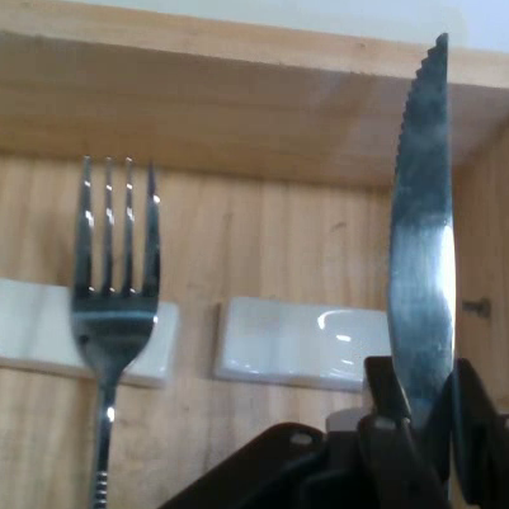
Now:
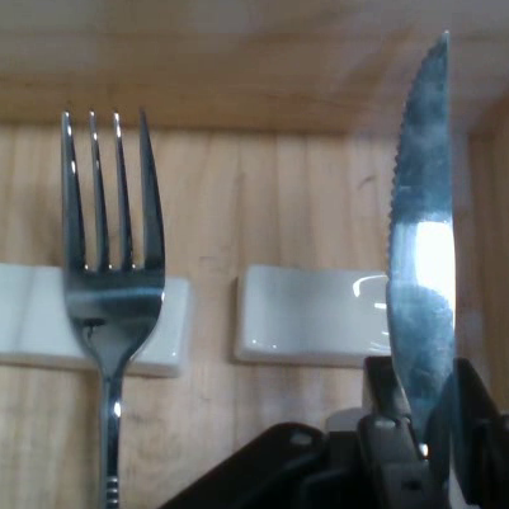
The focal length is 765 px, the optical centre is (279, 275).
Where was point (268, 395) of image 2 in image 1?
[240, 408]
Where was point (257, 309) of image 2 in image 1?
[236, 334]
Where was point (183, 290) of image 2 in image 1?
[173, 313]
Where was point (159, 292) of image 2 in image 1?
[152, 315]
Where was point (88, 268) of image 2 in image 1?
[92, 290]
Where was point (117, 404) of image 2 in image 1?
[110, 409]
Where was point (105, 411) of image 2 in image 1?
[100, 415]
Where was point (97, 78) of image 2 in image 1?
[111, 125]
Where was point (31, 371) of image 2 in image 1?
[34, 375]
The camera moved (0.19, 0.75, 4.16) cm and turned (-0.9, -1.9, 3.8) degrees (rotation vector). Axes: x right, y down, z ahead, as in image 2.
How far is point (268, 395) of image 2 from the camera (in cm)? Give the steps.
Same point in image 1: (240, 408)
Lens distortion: small
Corrected for the turn = (240, 408) rotated by (0.9, 1.9, -3.8) degrees = (274, 397)
Parallax in x = 274 - 268 = 6 px, too small to triangulate
Estimated depth ≈ 26.7 cm
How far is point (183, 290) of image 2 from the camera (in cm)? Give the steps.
Same point in image 1: (173, 313)
Lens distortion: small
Corrected for the turn = (173, 313) rotated by (0.9, 1.9, -3.8) degrees = (201, 307)
Parallax in x = 201 - 183 = 18 px
Pixels from centre = 201 - 279 = -78 px
Depth = (focal length × move right - pixels from centre × move ahead) / parallax = (765 × 0.19 - (-78) × 4.16) / 18 = (145.35 - (-324.48)) / 18 = 469.83 / 18 = 26.1 cm
